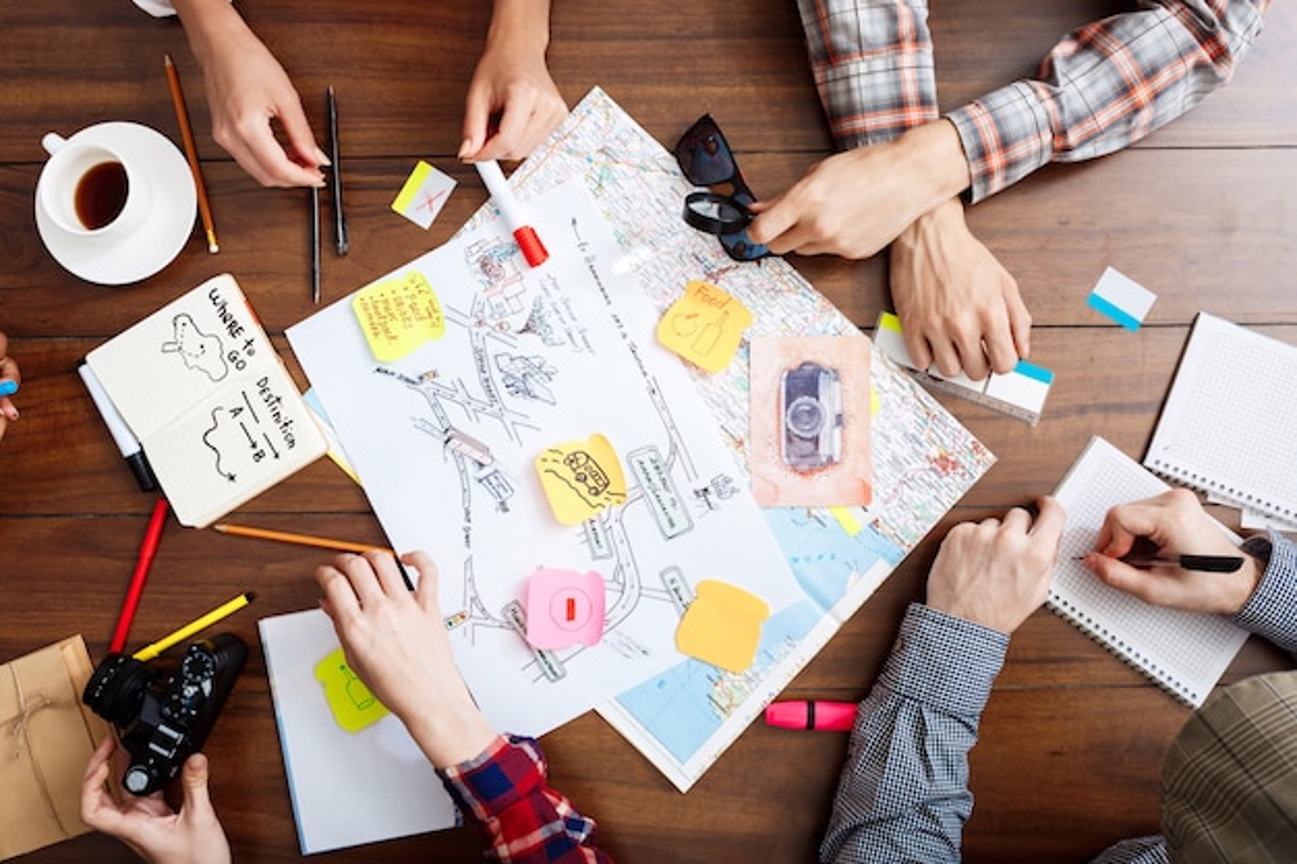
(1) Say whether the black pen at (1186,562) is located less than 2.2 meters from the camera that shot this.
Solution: Yes
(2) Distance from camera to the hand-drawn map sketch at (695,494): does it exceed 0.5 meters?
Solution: Yes
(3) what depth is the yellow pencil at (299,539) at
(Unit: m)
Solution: 0.960 meters
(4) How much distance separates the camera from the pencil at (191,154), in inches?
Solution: 39.1 inches
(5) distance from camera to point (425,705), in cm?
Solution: 88.8 centimeters
